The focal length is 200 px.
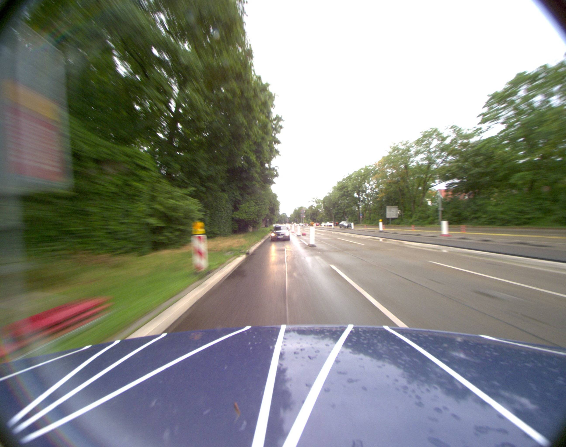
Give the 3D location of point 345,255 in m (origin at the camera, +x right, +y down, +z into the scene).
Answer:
(2.98, 1.42, 9.68)

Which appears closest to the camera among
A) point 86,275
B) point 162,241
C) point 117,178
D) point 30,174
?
point 30,174

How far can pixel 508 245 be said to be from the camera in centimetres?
1036

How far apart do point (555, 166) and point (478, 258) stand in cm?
2705

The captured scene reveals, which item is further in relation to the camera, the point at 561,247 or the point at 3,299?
the point at 561,247

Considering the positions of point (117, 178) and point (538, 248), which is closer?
point (117, 178)

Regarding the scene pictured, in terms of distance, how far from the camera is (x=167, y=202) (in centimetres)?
1065

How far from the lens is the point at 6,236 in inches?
184

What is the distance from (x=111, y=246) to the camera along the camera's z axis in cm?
805

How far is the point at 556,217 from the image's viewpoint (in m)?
18.2

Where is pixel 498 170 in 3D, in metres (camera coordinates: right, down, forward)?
(25.50, -6.57, 23.68)

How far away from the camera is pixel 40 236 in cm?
661

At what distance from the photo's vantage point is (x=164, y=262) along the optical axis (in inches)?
305

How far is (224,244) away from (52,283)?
9993 millimetres

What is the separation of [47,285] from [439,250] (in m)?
14.7

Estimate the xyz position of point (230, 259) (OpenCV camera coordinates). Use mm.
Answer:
(-2342, 1468, 8649)

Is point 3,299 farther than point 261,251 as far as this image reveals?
No

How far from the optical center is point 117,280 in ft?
17.9

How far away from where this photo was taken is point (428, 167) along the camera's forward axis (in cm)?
3974

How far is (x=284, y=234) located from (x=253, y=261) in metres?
10.0

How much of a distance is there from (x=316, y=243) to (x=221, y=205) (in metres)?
9.77

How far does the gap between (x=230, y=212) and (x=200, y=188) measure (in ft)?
23.1

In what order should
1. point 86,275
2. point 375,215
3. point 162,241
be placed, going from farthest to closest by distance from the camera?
point 375,215 > point 162,241 > point 86,275
